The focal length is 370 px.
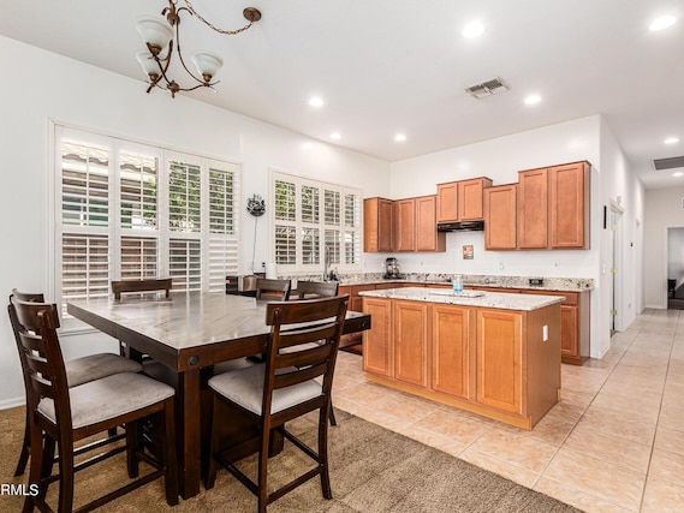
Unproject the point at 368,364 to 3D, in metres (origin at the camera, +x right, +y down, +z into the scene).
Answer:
(0.26, 1.07, 3.66)

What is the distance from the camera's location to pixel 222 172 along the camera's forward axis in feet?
15.1

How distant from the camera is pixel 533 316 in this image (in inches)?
107

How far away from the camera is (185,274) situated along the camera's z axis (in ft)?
13.9

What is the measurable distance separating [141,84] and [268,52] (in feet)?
5.19

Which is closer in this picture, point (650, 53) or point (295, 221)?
point (650, 53)

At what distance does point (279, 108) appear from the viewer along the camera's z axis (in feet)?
15.0

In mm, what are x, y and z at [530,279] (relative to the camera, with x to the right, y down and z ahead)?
(2587, 314, 5088)

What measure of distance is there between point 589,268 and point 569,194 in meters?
1.02

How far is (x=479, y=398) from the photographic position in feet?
9.53

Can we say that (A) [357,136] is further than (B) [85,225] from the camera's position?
Yes

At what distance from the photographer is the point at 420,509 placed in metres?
1.83

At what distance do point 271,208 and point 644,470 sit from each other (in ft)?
14.5

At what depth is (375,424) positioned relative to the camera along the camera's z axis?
278 cm

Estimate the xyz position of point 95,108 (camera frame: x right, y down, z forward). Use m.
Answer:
(-2.41, -1.44, 3.58)

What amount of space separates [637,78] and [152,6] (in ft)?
14.8

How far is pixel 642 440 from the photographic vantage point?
2574 mm

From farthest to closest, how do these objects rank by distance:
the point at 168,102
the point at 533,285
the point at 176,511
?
the point at 533,285 > the point at 168,102 > the point at 176,511

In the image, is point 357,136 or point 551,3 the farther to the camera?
point 357,136

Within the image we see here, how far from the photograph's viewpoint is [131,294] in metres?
3.44

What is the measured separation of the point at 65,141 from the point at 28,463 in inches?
107

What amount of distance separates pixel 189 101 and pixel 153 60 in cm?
203

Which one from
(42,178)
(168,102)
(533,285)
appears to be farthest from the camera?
(533,285)
